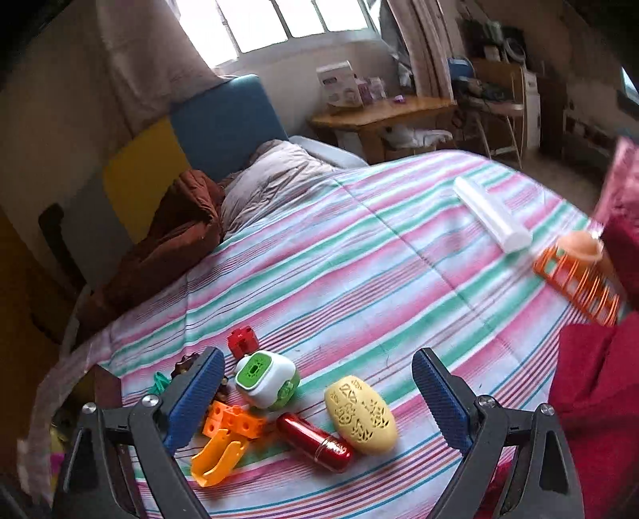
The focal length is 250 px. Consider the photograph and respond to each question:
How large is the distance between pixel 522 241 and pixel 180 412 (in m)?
0.340

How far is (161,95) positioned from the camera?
0.604 meters

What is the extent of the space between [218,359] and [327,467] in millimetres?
122

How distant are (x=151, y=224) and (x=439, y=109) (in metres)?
1.081

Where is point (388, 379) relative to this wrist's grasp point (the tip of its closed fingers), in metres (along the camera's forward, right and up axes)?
(0.068, 0.061, -0.052)

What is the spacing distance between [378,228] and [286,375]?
0.238m

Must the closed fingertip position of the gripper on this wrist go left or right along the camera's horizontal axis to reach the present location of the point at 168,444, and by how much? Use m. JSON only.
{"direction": "left", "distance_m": 0.048}

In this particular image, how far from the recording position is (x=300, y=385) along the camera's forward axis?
220 mm

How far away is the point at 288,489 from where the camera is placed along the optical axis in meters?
0.149

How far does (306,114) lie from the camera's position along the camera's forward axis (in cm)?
102.7

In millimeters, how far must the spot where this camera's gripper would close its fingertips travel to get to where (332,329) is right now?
125

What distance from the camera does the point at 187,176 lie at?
1.567ft

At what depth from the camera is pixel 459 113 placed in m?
1.044

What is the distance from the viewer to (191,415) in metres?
0.073

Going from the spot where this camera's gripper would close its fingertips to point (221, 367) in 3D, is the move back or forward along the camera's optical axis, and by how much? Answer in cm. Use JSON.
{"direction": "back", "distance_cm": 2.1}

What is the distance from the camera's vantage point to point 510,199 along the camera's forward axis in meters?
0.291

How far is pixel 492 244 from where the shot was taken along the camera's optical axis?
25.1 centimetres

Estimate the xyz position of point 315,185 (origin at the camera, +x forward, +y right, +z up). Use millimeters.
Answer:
(470, -5, 189)

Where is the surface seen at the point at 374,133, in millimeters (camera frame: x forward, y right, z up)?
(729, 194, 503)

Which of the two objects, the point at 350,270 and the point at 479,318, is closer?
the point at 479,318

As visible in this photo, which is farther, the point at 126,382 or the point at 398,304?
the point at 126,382

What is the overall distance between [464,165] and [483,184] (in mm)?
85

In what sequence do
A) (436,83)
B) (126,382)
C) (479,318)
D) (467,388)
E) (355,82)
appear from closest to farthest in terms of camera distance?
(467,388)
(479,318)
(126,382)
(355,82)
(436,83)

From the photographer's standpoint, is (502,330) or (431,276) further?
(431,276)

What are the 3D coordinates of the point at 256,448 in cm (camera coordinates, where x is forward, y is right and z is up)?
(18.3, -5.7, -15.7)

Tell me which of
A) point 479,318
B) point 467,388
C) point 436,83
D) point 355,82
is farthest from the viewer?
point 436,83

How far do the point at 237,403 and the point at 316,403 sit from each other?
0.086 m
